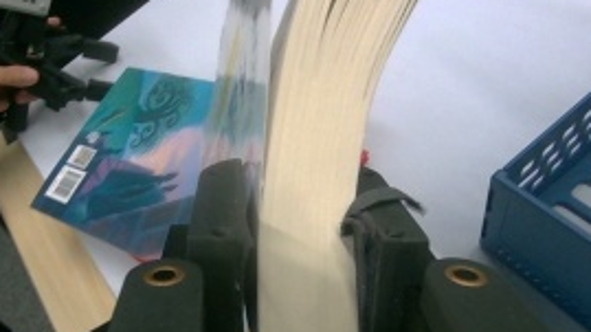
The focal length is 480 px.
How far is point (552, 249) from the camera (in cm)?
25.4
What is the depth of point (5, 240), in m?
1.376
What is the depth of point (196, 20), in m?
0.570
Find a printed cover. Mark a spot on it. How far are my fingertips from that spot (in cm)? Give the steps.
Where the fingertips would meet: at (279, 193), depth ≈ 11.2 cm
Printed cover: at (117, 192), depth ≈ 40.0 cm
Ahead = object depth − fingertip depth = 40.0 − 11.2 = 28.8 cm
Right of the fingertips ≈ -11.2 cm
Down from the fingertips ≈ 1.6 cm
Straight-line distance = √(ahead² + right² + down²) = √(28.8² + (-11.2)² + 1.6²) = 30.9 cm
